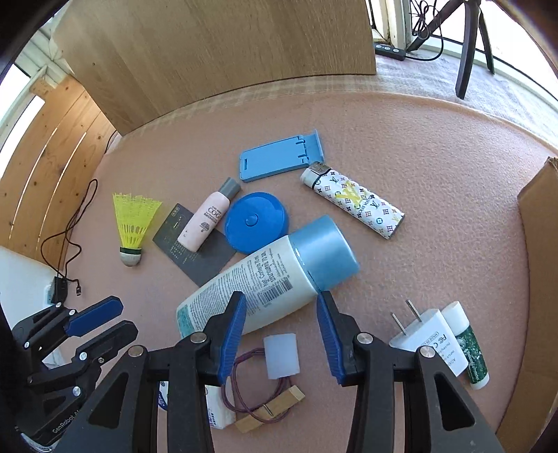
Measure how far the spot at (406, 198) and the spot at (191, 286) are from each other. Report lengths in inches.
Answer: 7.5 inches
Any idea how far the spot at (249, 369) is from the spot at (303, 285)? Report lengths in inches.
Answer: 3.2 inches
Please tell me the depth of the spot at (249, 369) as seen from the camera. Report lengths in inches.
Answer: 5.5 inches
